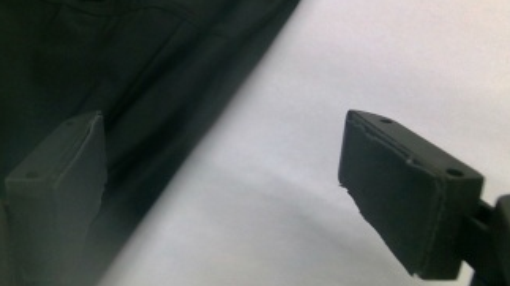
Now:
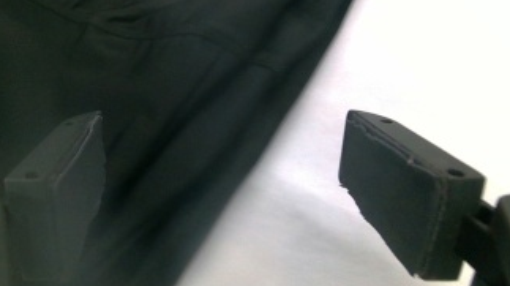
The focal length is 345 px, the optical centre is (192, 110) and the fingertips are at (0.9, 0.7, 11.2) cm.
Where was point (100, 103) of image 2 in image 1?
[69, 72]
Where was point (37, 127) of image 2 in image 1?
[12, 96]
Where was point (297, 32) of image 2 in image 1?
[255, 5]
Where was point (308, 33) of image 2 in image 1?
[265, 6]
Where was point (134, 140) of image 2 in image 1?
[100, 104]
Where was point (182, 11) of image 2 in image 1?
out of view
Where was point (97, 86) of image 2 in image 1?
[68, 58]
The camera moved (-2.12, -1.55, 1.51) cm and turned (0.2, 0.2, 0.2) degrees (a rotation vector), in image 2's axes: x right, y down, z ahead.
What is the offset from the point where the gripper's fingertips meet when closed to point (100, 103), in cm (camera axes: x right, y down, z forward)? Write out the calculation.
Match in image 1: (69, 72)
Lens distortion: small
Corrected for the turn = (69, 72) rotated by (-0.2, -0.2, -0.2) degrees = (68, 74)
Shift in x = 68 - 100 = -32 px
Pixels from centre = 68 - 192 = -124 px
Depth = (focal length * move right - pixels from centre * move ahead) / shift = (345 * (-2.12) - (-124) * 1.51) / (-32) = (-731.4 - (-187.24)) / (-32) = -544.16 / (-32) = 17.0 cm
Right of the camera = (x - centre x) * depth / focal length = (100 - 192) * 17.0 / 345 = -4.5 cm
Down from the camera = (y - centre y) * depth / focal length = (103 - 110) * 17.0 / 345 = -0.3 cm
From the fingertips = (right, down, depth) - fingertips = (-4.5, -0.3, 17.0) - (0.9, 0.7, 11.2) = (-5.4, -1.0, 5.8) cm
Between the fingers? no
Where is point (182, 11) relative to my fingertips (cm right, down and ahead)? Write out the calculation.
Match in image 1: out of view, so can't triangulate
Estimated depth: about 18.4 cm
Right of the camera = (x - centre x) * depth / focal length = (182 - 192) * 18.4 / 345 = -0.5 cm
Down from the camera = (y - centre y) * depth / focal length = (11 - 110) * 18.4 / 345 = -5.3 cm
From the fingertips = (right, down, depth) - fingertips = (-0.5, -5.3, 18.4) - (0.9, 0.7, 11.2) = (-1.4, -6.0, 7.2) cm
Between the fingers? no
